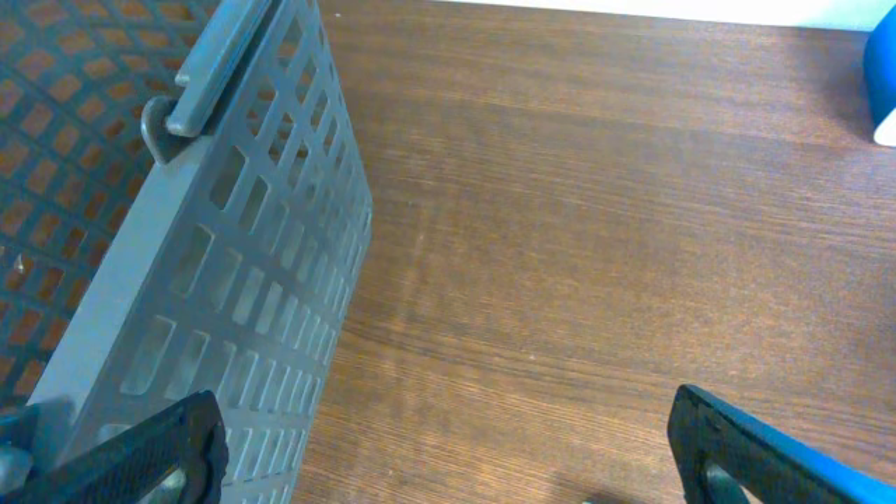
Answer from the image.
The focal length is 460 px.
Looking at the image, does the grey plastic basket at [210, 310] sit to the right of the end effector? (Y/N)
N
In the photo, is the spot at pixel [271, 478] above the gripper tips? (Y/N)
N
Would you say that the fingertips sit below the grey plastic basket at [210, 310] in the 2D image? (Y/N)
Y
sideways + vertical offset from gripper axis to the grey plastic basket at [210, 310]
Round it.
left 10 centimetres; down 3 centimetres
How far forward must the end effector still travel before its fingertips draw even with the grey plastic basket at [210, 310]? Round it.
approximately 9 centimetres
